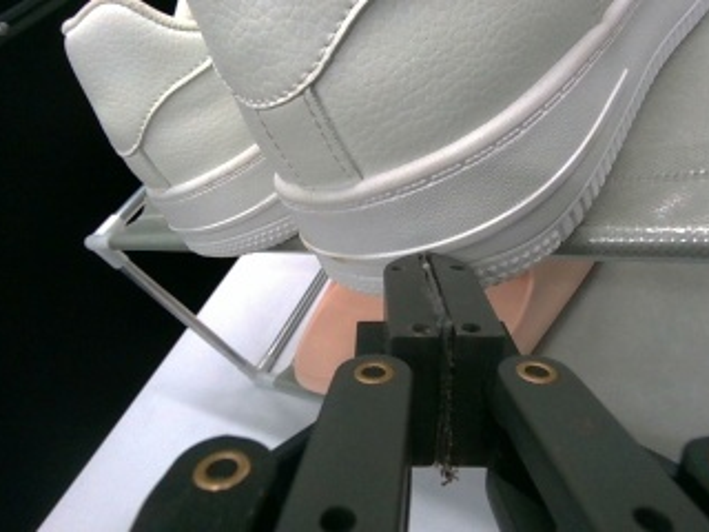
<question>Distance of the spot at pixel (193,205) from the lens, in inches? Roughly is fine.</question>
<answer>That's 7 inches.</answer>
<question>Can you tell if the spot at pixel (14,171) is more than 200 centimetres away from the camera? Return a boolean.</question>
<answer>False</answer>
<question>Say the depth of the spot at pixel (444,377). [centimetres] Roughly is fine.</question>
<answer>Estimated at 8 centimetres.</answer>
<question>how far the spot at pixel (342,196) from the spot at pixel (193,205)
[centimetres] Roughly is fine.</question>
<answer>Looks like 9 centimetres.</answer>
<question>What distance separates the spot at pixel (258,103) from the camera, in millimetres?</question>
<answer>Depth: 124 millimetres.</answer>
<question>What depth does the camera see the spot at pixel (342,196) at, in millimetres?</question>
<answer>It's about 118 millimetres away.</answer>
